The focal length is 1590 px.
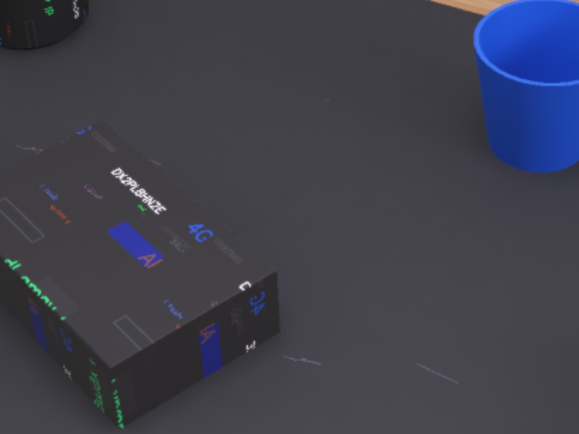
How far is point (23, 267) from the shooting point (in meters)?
0.868

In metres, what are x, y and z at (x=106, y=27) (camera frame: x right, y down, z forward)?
(-0.128, -0.132, 1.113)

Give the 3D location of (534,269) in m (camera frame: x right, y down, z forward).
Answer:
(0.142, 0.031, 0.926)

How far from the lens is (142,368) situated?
831 mm

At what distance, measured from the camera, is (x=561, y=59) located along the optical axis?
1.004 m

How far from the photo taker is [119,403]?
2.734 ft

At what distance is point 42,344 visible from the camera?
0.887m

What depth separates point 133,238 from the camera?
88.2 centimetres

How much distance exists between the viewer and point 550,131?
95.6 centimetres

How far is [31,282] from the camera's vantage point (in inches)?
33.82

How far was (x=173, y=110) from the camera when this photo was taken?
3.422ft
